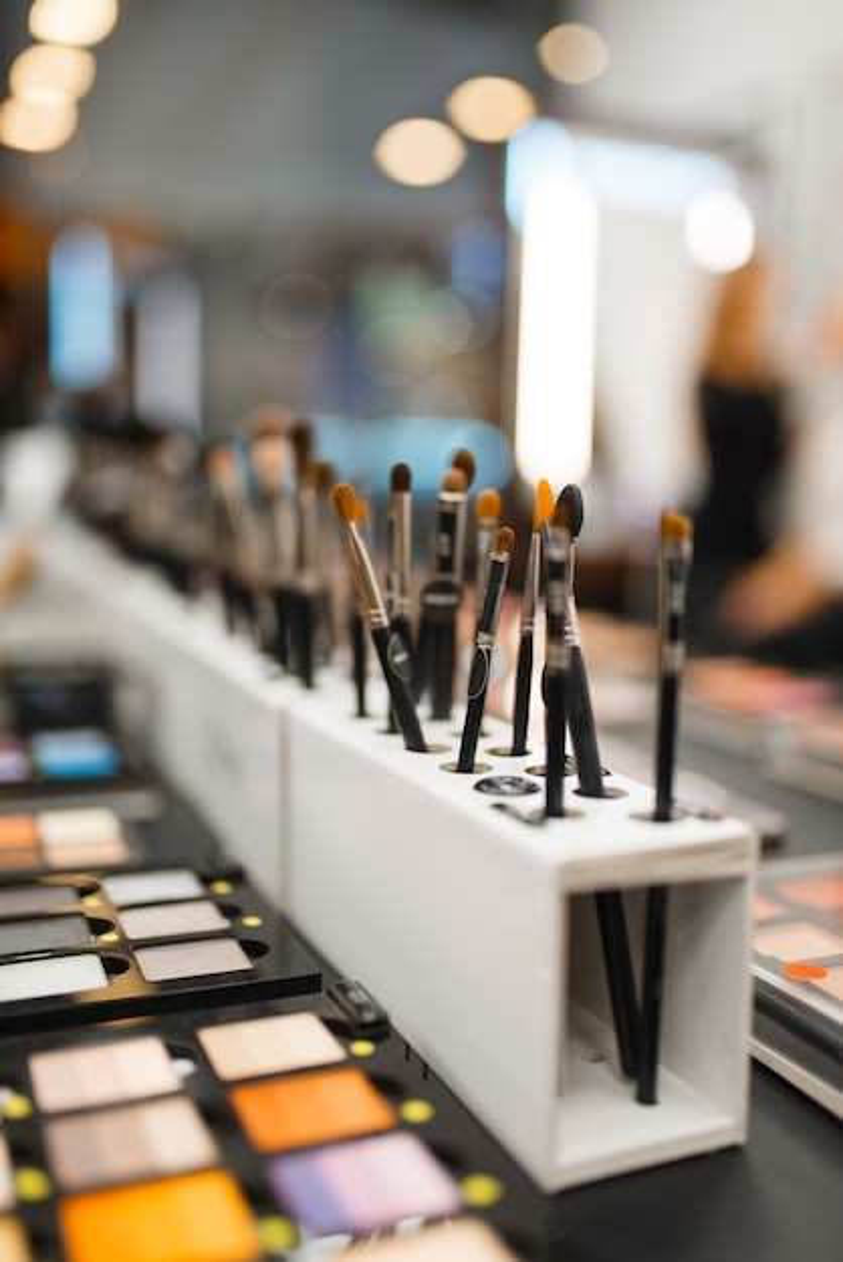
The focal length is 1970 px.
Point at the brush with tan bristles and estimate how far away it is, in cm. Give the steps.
Location: (664, 771)
Endpoints: (648, 1101), (676, 513)
Span in pixels = √((676 − 648)² + (1101 − 513)²) = 589 px
Actual span ≈ 14.2 cm
Distance = focal length × actual span / span in pixels = 1970 × 14.2 / 589 = 47.5 cm
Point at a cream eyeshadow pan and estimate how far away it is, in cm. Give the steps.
Location: (101, 1075)
Endpoints: (33, 1083), (172, 1065)
Span in pixels = √((172 − 33)² + (1083 − 1065)²) = 140 px
Actual span ≈ 3.5 cm
Distance = focal length × actual span / span in pixels = 1970 × 3.5 / 140 = 49.2 cm
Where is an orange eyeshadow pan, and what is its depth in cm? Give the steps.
Location: (311, 1109)
Endpoints: (236, 1113), (388, 1103)
Span in pixels = √((388 − 236)² + (1113 − 1103)²) = 152 px
Actual span ≈ 3.7 cm
Distance = focal length × actual span / span in pixels = 1970 × 3.7 / 152 = 48.0 cm
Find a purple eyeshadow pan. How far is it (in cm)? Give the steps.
Location: (364, 1186)
Endpoints: (273, 1188), (452, 1182)
Span in pixels = √((452 − 273)² + (1188 − 1182)²) = 179 px
Actual span ≈ 4.1 cm
Distance = focal length × actual span / span in pixels = 1970 × 4.1 / 179 = 45.1 cm
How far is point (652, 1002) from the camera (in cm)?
48.7
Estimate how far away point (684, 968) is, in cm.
49.4
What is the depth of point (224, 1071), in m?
0.499
